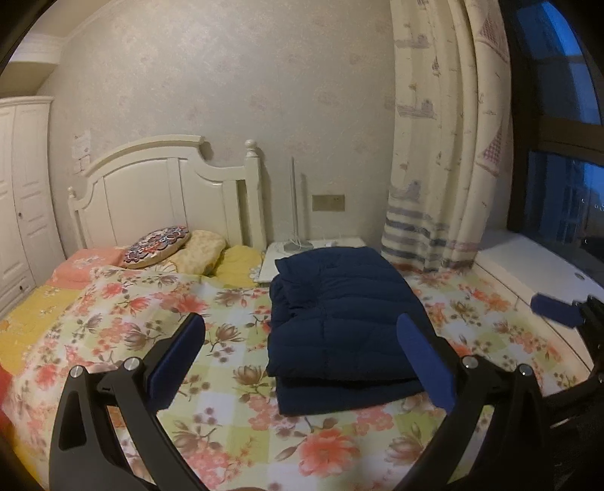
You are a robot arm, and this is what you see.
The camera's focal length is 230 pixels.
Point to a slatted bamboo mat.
I can't answer that: there isn't a slatted bamboo mat in the photo.
What's the depth of the round embroidered cushion in this frame?
92.0 centimeters.
What distance is there between the floral bedspread at (227, 378) and point (245, 98)?
123.9 centimeters.
Which sits closer to the camera, point (128, 129) or point (439, 297), in this frame?
Point (439, 297).
